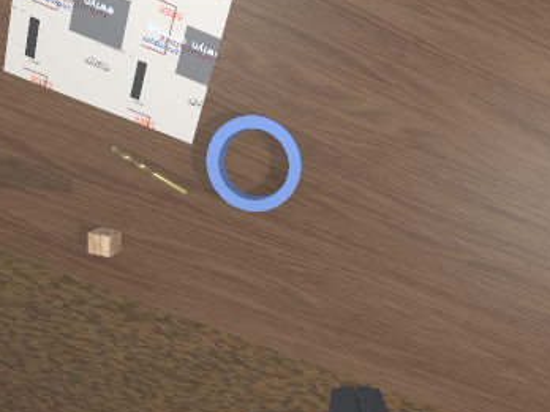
1. What's the planar correction from the current tool axis to the drill bit at (152, 172)?
left 20.1 centimetres, up 6.5 centimetres
2. Compute the left/right, up/down and forward/back components of the move to the sheet of paper at (125, 18), in the hand frame.
left 21.1 centimetres, up 22.2 centimetres, forward 28.0 centimetres
3. Is the roll of tape at (223, 177) located at the right of the gripper, in this picture? Reply YES or NO.
NO
